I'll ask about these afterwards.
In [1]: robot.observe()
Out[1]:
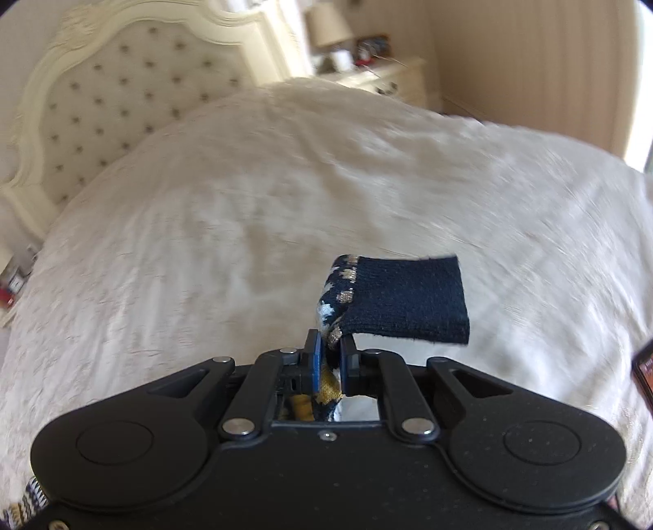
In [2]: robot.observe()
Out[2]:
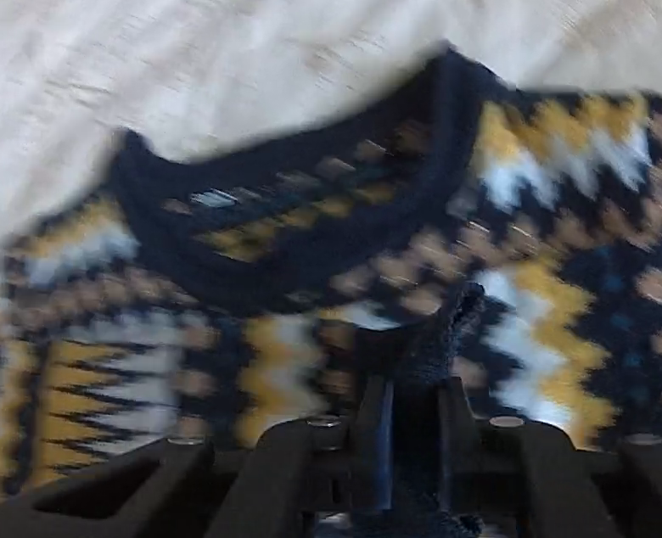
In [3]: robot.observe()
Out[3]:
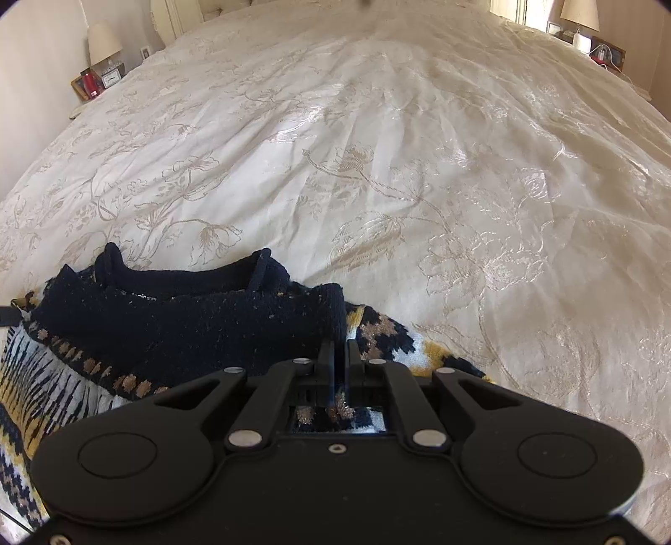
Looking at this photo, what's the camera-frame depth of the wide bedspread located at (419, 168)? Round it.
around 28cm
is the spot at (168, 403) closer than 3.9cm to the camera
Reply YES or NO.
NO
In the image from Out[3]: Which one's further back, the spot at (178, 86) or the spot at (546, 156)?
the spot at (178, 86)
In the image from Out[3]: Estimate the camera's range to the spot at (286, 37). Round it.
around 71cm
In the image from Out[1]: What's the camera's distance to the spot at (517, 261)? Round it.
around 21cm
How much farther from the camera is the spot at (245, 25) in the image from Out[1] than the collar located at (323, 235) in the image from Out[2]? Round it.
88cm
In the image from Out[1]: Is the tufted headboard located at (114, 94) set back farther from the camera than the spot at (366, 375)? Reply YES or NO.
YES
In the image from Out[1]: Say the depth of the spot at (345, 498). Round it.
around 4cm
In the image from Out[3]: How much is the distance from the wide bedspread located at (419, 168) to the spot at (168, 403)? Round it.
around 27cm
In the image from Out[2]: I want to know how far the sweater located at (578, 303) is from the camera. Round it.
around 18cm
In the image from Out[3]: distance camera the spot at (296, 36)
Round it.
around 70cm
